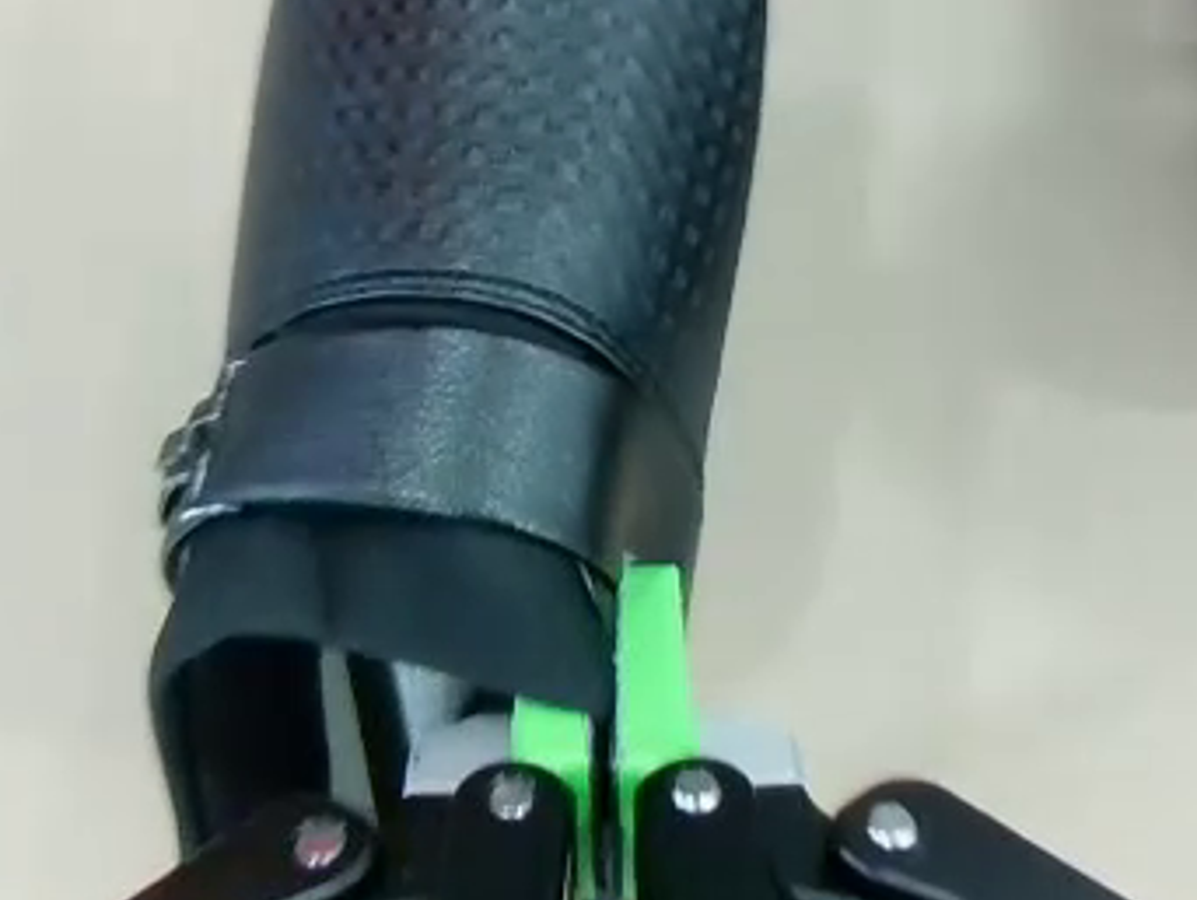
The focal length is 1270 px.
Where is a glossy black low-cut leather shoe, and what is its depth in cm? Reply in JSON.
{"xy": [505, 124], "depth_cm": 15.0}
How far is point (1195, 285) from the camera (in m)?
0.309
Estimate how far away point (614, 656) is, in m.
0.128
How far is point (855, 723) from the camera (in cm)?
33.7
